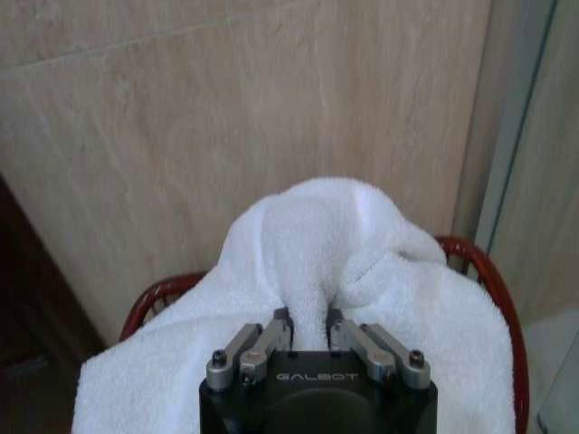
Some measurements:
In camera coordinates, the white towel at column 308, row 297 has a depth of 19.0 centimetres.
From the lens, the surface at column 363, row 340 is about 14.8 centimetres away.
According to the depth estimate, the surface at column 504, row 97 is 29.6 centimetres from the camera.
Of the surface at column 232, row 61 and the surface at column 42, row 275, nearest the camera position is the surface at column 232, row 61.
